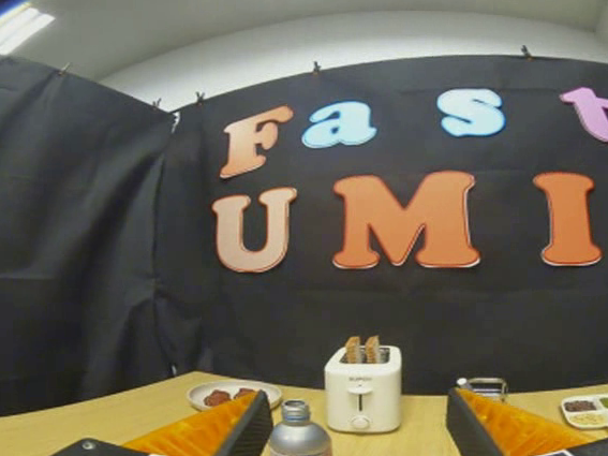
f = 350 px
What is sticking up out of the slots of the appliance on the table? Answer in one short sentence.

Slices of bread are sticking up out of the toaster's slots.

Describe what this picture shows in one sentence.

A robot gripper with two orange-and-black fingers faces a wooden table with a white toaster, a grey bottle and some dishes, in front of a black curtain decorated with large colourful letters.

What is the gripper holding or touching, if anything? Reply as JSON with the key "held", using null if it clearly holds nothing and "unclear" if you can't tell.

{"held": "unclear"}

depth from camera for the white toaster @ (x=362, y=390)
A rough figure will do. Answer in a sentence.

The depth is 0.51 metres.

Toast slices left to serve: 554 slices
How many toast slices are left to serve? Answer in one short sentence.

There are 554 slices left to serve.

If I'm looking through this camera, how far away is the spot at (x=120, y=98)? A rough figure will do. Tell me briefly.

Approximately 1.05 metres.

